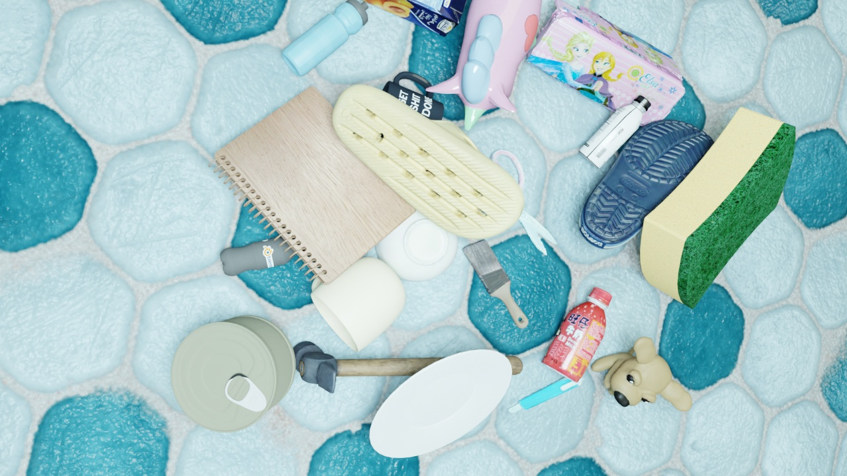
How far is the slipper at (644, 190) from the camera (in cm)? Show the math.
Edge pixels: (689, 123), (588, 241)
Physical size parallel to the image plane ~ 22.8 cm
Size in the image = sqrt((689 - 588)**2 + (241 - 123)**2) = 155 px
Focal length ~ 610 px
Depth = focal length * physical size / size in the image = 610 * 22.8 / 155 = 89.7 cm
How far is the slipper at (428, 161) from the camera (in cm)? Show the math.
Edge pixels: (344, 89), (504, 232)
Physical size parallel to the image plane ~ 26.7 cm
Size in the image = sqrt((504 - 344)**2 + (232 - 89)**2) = 215 px
Depth = focal length * physical size / size in the image = 610 * 26.7 / 215 = 75.8 cm
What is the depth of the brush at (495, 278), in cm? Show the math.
Edge pixels: (473, 243), (524, 328)
Physical size parallel to the image plane ~ 14.4 cm
Size in the image = sqrt((524 - 473)**2 + (328 - 243)**2) = 99 px
Depth = focal length * physical size / size in the image = 610 * 14.4 / 99 = 88.7 cm
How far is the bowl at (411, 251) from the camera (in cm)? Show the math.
Edge pixels: (445, 230), (401, 278)
Physical size parallel to the image plane ~ 8.8 cm
Size in the image = sqrt((445 - 401)**2 + (278 - 230)**2) = 65 px
Depth = focal length * physical size / size in the image = 610 * 8.8 / 65 = 82.6 cm
